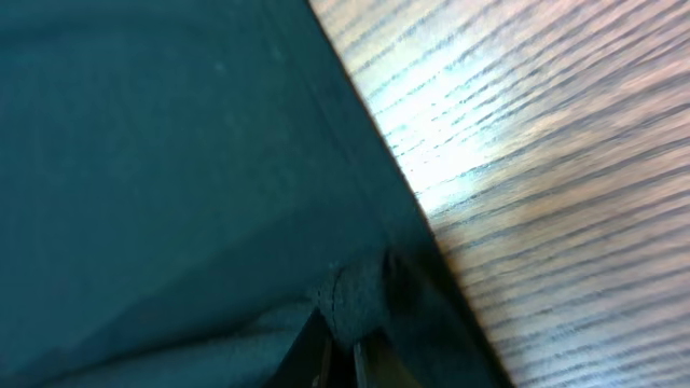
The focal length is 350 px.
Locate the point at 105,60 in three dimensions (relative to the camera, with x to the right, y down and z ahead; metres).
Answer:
(-0.133, -0.074, 0.195)

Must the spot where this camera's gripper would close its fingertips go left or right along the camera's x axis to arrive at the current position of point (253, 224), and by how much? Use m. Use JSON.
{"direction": "left", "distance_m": 0.044}

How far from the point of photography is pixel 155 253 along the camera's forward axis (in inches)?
7.82

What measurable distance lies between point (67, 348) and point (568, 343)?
11.25 inches

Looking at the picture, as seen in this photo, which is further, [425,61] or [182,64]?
[182,64]

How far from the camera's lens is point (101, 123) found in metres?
0.201

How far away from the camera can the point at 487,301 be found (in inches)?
5.38

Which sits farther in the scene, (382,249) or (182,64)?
(182,64)

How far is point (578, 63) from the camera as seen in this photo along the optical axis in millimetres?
122

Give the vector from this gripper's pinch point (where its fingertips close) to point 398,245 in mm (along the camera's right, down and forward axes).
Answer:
(24, -13, 54)

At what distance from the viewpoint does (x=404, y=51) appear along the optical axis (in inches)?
5.60

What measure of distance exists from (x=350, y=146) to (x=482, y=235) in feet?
0.215

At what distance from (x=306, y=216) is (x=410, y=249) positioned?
0.051m

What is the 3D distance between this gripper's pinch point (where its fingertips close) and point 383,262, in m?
0.056

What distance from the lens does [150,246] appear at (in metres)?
0.199

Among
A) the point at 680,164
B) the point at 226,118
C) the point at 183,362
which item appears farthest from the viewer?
the point at 183,362

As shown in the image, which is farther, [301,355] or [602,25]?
[602,25]

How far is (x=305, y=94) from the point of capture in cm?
16.0

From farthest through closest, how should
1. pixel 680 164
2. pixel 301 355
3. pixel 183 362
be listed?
pixel 183 362
pixel 680 164
pixel 301 355

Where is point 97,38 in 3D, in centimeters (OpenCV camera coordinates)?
(-13.7, -8.7, 19.4)

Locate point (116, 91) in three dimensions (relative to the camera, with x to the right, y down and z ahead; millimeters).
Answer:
(-127, -57, 195)

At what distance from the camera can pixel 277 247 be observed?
17.3 cm

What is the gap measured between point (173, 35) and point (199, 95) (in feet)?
0.114

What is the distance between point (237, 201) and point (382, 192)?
2.99 inches

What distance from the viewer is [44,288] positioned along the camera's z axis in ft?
0.740

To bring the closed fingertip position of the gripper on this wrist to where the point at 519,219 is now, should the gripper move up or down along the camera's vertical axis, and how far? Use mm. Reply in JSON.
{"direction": "up", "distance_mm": 25}

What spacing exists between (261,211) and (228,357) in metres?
0.083
